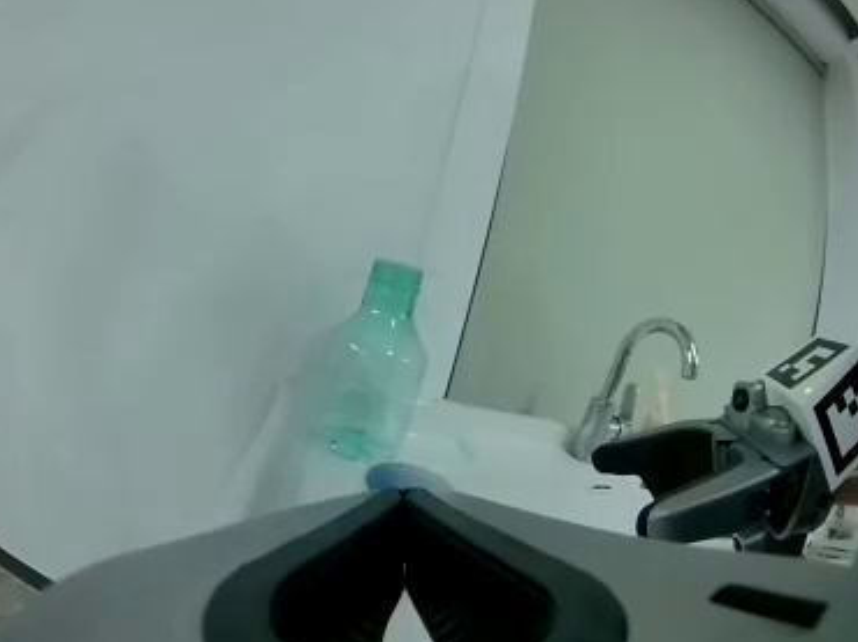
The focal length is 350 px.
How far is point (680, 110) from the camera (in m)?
0.709
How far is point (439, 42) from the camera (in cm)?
50.8
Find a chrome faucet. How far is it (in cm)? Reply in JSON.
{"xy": [608, 422], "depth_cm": 52.6}
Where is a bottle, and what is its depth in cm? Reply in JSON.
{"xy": [365, 374], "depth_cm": 39.3}
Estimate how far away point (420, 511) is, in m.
0.096
